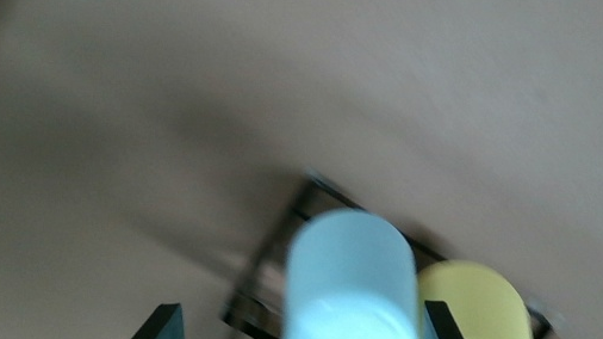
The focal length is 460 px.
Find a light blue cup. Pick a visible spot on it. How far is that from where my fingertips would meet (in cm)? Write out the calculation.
Where the fingertips would meet: at (304, 316), depth ~ 16.4 cm
Light blue cup: at (349, 338), depth ~ 19.2 cm
Forward = object depth - fingertip depth = 19.2 - 16.4 = 2.8 cm
Right of the fingertips ~ 1.7 cm
Down from the fingertips ~ 2.0 cm
Distance = sqrt(forward**2 + right**2 + down**2) = sqrt(2.8**2 + 1.7**2 + 2.0**2) = 3.8 cm
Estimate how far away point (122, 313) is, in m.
0.36
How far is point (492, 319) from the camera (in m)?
0.24
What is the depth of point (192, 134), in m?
0.34
